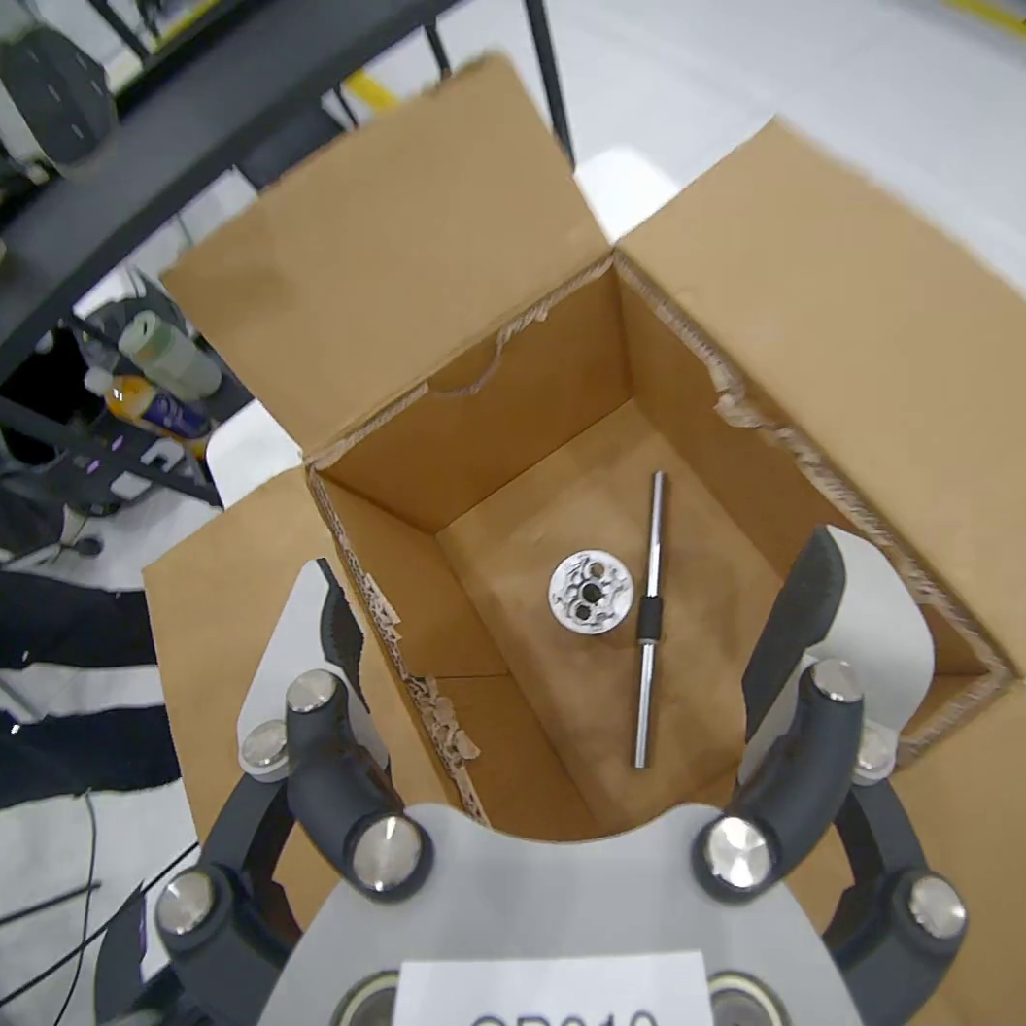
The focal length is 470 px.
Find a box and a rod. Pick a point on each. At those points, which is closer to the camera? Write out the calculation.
Box: at (483, 383), depth ≈ 31.4 cm
Rod: at (651, 603), depth ≈ 36.0 cm
Depths: 31.4 < 36.0
Answer: box
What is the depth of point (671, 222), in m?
0.277
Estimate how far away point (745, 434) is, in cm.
26.2
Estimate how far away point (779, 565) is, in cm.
33.9
